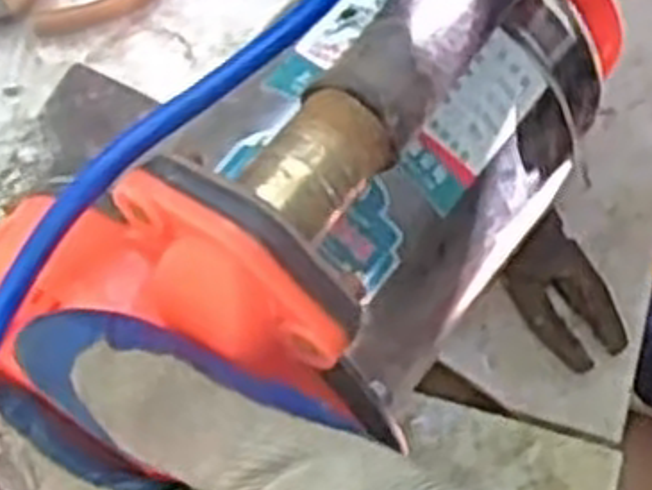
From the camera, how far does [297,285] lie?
273mm

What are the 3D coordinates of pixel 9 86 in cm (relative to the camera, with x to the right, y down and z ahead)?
(-12.2, -6.1, 46.7)

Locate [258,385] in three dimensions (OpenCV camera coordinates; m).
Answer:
(-0.015, 0.031, 0.273)

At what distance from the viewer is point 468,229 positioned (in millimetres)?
359

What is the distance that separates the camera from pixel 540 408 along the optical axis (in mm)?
457

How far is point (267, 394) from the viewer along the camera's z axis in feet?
0.893

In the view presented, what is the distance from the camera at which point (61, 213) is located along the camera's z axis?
0.295 metres

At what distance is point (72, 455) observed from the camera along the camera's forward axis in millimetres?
285

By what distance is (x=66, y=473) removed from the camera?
283 millimetres

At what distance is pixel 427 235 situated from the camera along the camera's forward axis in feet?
1.137

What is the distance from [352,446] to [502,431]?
18.5cm

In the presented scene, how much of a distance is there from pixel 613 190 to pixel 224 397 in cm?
25.5

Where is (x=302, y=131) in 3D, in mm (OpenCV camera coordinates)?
(-6, -27, 291)

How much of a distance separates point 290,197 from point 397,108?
0.035m

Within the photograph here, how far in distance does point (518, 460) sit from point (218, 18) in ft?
0.665

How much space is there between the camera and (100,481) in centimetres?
27.9
